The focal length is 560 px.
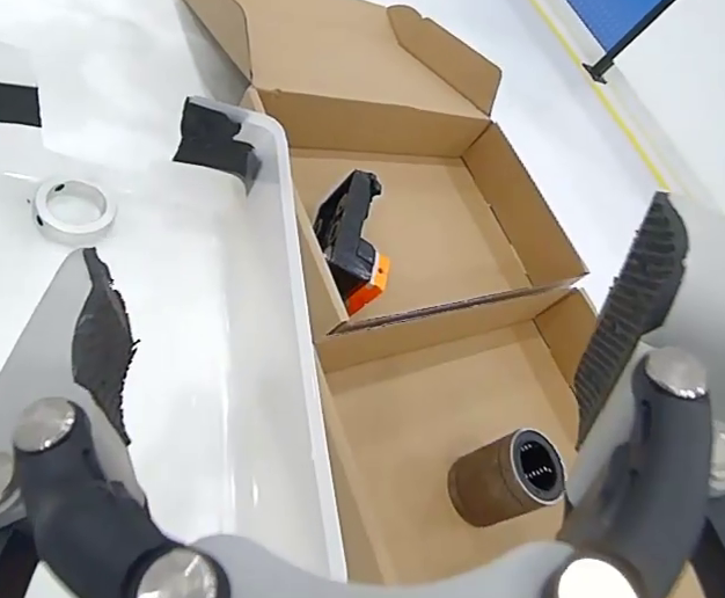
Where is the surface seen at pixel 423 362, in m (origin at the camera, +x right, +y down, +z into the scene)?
(0.047, 0.052, 0.474)

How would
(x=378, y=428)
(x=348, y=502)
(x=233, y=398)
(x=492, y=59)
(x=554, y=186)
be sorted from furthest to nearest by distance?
(x=492, y=59) → (x=554, y=186) → (x=378, y=428) → (x=233, y=398) → (x=348, y=502)

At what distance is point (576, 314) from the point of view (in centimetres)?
53.9

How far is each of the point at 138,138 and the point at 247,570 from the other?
438 millimetres

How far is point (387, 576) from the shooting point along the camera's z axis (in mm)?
304

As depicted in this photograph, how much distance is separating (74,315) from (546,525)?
0.442 m

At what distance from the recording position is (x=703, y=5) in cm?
243.8

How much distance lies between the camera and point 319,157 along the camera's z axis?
0.534 metres

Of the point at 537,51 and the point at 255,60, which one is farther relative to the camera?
the point at 537,51

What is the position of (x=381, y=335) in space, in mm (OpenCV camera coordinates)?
(11, 25, 403)

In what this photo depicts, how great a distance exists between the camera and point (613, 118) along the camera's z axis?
262.9cm

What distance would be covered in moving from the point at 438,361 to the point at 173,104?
0.315m

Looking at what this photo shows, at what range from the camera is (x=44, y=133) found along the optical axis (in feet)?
1.318

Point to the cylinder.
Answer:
(506,473)

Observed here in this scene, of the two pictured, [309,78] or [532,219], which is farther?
[532,219]

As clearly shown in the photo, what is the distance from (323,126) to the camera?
51.3cm

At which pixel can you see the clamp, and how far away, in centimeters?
(353, 238), 41.5 centimeters

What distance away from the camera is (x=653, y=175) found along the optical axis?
99.29 inches

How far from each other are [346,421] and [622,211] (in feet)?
6.944
